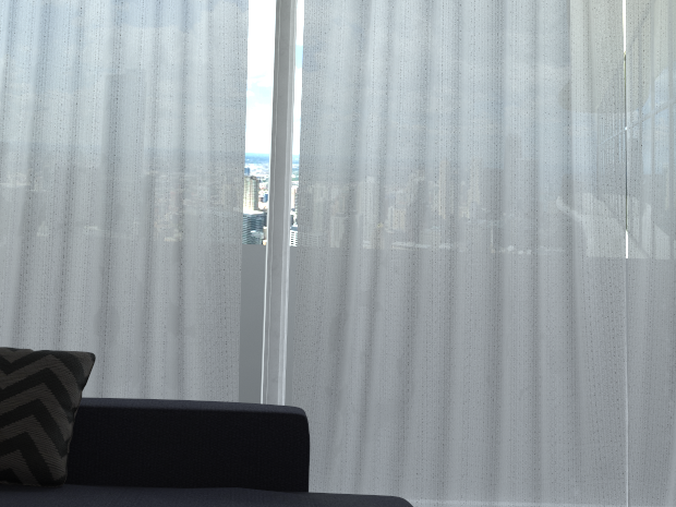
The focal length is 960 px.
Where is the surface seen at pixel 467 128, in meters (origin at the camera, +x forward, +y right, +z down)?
(3.33, 0.44, -0.43)

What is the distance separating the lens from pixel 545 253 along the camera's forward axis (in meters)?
3.34

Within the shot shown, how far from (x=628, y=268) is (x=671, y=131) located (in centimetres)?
49

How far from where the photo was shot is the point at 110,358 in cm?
316

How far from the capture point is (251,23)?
3.38 meters

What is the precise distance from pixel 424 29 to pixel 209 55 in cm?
73

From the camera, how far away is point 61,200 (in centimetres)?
319

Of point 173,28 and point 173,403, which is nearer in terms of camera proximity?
point 173,403

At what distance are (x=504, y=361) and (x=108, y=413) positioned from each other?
4.48ft

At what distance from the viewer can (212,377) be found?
323cm

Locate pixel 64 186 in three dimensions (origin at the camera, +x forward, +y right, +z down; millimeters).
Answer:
(3178, -919, -223)

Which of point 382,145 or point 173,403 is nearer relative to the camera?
point 173,403

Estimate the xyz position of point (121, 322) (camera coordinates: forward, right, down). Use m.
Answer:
(3.20, -0.72, 0.23)

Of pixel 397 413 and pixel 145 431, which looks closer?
pixel 145 431

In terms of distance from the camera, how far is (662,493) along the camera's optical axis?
330 centimetres

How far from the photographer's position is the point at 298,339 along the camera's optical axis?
3.20m

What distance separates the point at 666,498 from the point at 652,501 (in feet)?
0.15

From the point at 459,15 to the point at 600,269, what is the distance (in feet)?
3.22

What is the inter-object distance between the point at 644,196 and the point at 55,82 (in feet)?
6.71

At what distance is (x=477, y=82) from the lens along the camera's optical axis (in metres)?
3.34

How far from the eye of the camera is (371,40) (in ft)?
10.8
